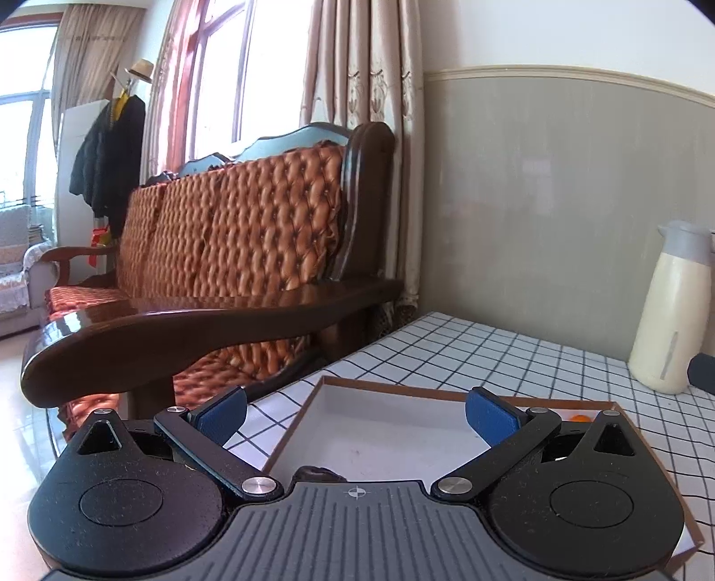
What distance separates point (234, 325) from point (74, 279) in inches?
84.90

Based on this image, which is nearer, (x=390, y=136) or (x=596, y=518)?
(x=596, y=518)

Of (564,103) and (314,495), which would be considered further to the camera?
(564,103)

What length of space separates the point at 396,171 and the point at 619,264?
0.501 m

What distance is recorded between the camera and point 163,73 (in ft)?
4.221

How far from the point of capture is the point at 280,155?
724 millimetres

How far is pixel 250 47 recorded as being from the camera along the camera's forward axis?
110.7 centimetres

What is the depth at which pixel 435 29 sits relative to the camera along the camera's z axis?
0.594 m

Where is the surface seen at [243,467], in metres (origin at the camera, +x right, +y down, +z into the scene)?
(-0.026, 0.036, 0.066)

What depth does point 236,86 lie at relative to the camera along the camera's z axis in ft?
3.814

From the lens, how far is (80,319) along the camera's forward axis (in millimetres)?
263

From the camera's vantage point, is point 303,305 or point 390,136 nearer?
point 303,305

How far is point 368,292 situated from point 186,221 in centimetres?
75.2

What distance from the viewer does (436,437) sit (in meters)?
0.306

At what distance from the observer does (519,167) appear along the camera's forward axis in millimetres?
568

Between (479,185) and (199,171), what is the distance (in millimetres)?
966

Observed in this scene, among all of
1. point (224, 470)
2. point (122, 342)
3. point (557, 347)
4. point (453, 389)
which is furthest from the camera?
point (557, 347)

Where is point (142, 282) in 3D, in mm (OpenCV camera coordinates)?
(-905, -105, 1195)

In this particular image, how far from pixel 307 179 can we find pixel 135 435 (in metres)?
0.663

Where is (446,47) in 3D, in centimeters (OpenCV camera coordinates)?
(21.5, -62.3, 59.6)

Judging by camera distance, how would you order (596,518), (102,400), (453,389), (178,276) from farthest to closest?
1. (178,276)
2. (102,400)
3. (453,389)
4. (596,518)

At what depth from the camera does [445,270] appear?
0.718 m

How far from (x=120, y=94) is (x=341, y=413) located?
2544 millimetres
